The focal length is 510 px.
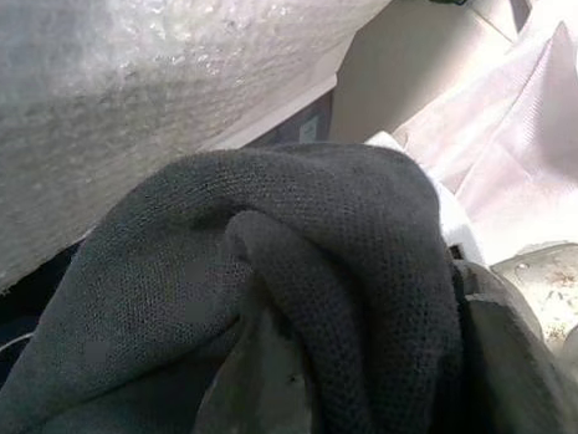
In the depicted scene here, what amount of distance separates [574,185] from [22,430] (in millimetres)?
405

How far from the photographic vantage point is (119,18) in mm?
123

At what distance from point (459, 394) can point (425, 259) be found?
0.060 ft

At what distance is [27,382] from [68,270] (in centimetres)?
2.9

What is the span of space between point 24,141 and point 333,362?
11.0cm

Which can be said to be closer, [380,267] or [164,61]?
[380,267]

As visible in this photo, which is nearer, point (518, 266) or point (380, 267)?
point (380, 267)

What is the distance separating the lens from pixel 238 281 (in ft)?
0.305

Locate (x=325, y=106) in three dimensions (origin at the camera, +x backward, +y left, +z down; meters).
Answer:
(-0.406, -0.029, -0.088)

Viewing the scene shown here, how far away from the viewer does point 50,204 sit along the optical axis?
6.85 inches

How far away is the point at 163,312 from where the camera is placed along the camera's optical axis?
0.337 ft

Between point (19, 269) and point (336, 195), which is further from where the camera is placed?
point (19, 269)

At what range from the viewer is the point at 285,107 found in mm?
316

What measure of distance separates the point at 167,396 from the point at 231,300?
0.102 ft

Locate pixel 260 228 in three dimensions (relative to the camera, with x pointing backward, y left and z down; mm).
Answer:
(-78, 4, 2)

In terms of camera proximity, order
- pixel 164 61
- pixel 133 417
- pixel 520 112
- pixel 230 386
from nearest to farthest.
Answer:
pixel 230 386
pixel 133 417
pixel 164 61
pixel 520 112

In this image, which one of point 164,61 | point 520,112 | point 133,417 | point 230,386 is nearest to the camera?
point 230,386

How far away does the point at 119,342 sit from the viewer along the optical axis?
105 mm

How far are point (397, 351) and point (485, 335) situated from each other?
0.46 inches

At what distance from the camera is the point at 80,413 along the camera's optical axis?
0.371 ft

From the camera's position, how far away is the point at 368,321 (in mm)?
66

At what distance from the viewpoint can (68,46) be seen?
120mm

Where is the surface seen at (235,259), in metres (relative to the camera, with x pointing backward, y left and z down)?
(-0.092, 0.009, 0.008)
